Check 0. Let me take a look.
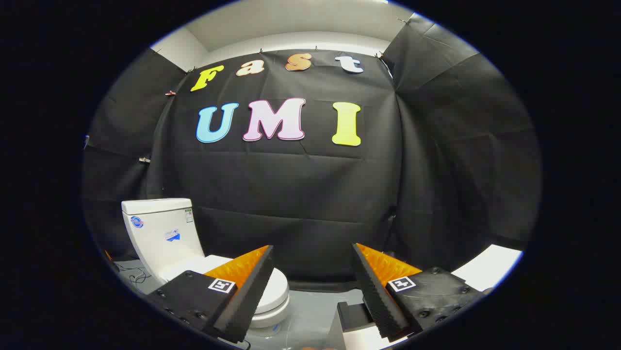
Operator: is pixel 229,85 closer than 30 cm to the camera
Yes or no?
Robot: no
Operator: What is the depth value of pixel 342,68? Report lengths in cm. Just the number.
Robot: 72.8
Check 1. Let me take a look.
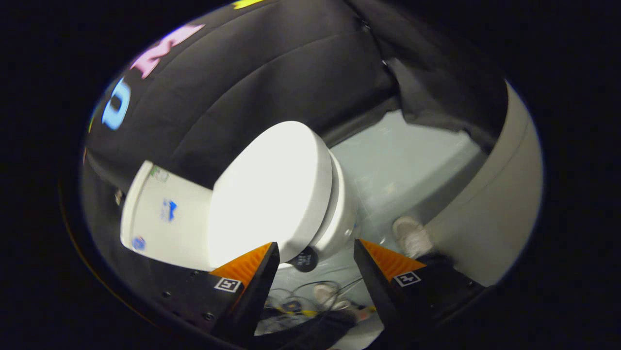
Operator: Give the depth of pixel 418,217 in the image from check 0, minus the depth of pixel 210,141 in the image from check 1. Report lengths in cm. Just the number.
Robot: 8.4
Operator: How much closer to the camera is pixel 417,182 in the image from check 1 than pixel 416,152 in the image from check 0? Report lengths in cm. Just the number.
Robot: 16.5
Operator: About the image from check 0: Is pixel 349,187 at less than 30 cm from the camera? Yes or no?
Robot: no
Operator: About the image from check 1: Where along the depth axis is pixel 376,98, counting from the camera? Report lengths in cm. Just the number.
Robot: 57.5
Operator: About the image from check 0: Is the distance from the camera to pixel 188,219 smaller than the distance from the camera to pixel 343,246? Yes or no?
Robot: yes
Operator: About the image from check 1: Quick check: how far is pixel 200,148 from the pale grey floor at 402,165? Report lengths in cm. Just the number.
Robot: 81.1
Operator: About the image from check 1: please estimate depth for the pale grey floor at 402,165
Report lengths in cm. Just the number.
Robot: 52.0
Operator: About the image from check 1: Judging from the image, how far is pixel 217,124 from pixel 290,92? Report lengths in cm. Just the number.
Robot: 30.5
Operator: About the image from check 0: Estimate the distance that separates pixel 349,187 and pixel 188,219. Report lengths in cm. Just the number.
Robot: 72.6
